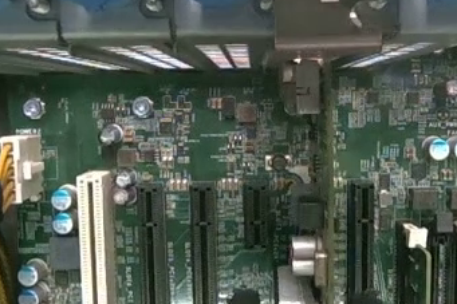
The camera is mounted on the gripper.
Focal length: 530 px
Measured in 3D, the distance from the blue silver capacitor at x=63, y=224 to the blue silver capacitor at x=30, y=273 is 2.4 centimetres.
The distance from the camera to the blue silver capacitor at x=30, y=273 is 20.4 centimetres.
